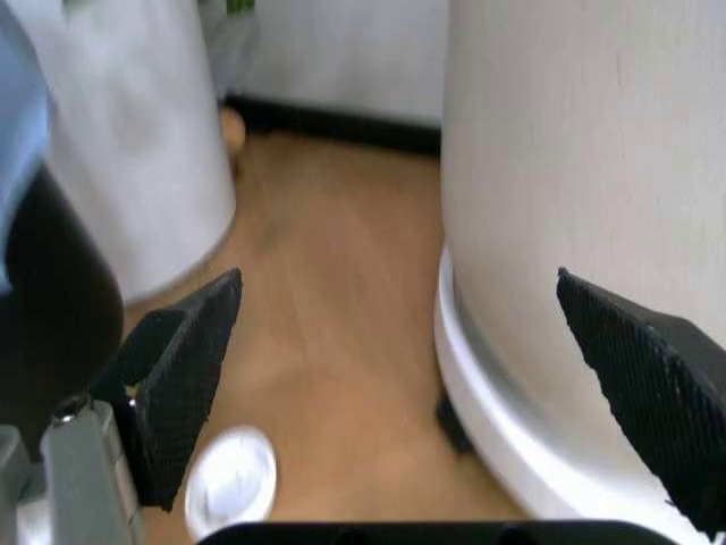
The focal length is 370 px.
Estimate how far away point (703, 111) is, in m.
0.129
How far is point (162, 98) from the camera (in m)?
0.494
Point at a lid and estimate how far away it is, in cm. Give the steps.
Position in the image: (230, 494)
Endpoints: (185, 494), (276, 466)
Size in pixels = √((276 - 185)² + (494 - 466)²) = 95 px
Actual size ≈ 9.4 cm
Distance from the camera = focal length · actual size / size in pixels = 370 · 9.4 / 95 = 36.6 cm
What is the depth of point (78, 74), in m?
0.417
